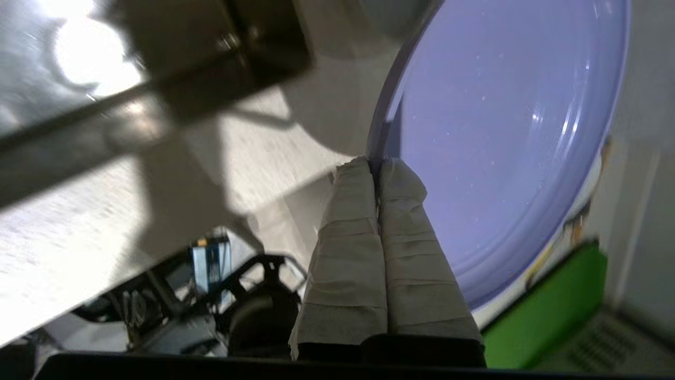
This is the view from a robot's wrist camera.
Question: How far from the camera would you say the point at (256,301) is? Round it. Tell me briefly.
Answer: The point at (256,301) appears at a camera distance of 39 cm.

